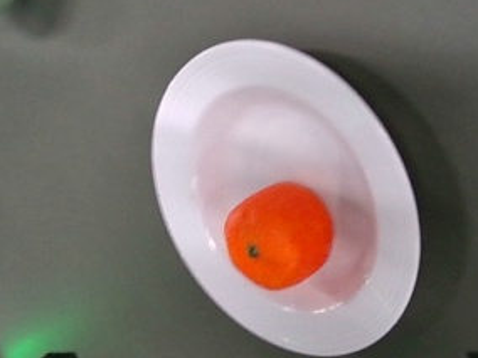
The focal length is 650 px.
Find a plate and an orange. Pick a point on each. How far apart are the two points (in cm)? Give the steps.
Plate: pixel (256, 116), depth: about 43.5 cm
Orange: pixel (280, 231), depth: about 40.2 cm
Difference across the image: about 7.4 cm
Depth difference = 43.5 - 40.2 = 3.3 cm
Distance = sqrt(difference across the image^2 + depth difference^2) = sqrt(7.4^2 + 3.3^2) = 8.1 cm
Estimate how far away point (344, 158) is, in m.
0.404
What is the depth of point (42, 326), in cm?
74.6
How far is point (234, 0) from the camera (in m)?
0.437
